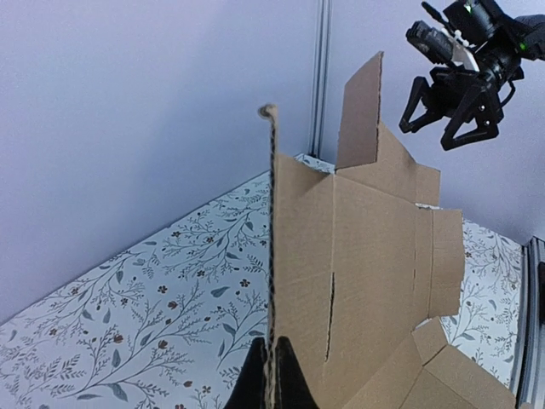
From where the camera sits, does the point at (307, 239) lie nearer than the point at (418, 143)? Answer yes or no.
yes
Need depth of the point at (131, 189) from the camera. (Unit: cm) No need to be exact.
50 centimetres
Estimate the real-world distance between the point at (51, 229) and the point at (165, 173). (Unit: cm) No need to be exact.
25 centimetres
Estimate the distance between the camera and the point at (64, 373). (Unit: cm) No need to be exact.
30 centimetres
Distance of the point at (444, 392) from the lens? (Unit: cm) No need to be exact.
27 centimetres
